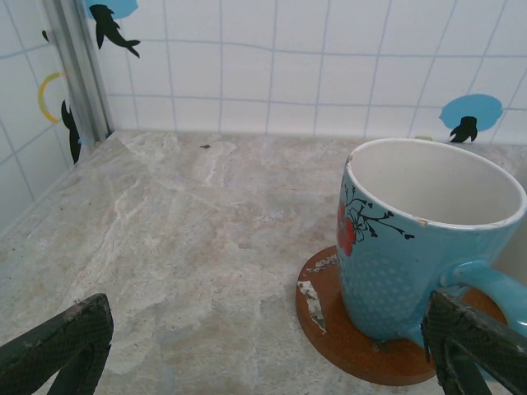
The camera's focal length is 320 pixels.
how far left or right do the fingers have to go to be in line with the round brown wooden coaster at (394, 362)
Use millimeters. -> 76 mm to the right
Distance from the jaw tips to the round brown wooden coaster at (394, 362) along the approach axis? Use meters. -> Roughly 0.054 m
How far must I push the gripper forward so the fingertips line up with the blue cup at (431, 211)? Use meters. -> Roughly 0.102 m
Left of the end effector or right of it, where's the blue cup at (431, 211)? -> Right
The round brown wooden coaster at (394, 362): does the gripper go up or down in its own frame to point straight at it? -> Down
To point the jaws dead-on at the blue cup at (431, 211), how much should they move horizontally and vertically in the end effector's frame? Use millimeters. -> 101 mm to the right, then 24 mm down
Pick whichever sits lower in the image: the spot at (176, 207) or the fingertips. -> The fingertips
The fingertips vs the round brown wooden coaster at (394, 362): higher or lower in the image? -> Higher
